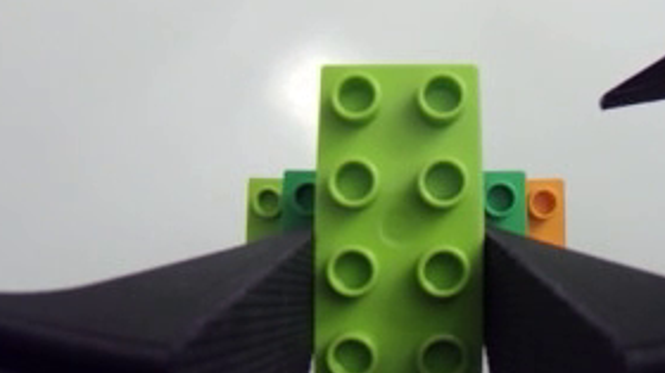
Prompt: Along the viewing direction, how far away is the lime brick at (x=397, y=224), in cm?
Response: Depth: 9.6 centimetres.

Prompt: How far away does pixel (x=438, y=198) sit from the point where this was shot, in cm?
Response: Roughly 9.5 centimetres.

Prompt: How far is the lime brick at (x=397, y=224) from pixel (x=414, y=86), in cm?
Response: Roughly 2.5 centimetres in a straight line.

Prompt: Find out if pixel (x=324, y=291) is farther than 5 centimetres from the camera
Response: Yes

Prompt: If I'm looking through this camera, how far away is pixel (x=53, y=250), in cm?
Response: Close to 25.6 centimetres.

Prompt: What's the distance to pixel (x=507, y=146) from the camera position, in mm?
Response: I'd say 367 millimetres.

